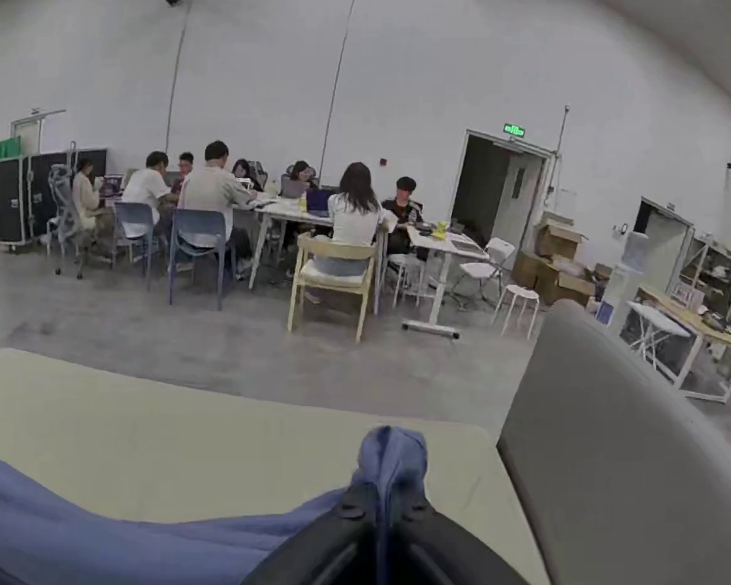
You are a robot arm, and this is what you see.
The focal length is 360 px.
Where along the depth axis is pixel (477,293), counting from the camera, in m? around 4.46 metres
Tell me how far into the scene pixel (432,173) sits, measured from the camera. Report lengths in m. around 5.40 metres
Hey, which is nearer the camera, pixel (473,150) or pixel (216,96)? pixel (216,96)
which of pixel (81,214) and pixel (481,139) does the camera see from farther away pixel (481,139)
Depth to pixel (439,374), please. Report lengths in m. around 2.39 metres
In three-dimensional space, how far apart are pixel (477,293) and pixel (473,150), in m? around 3.04 metres
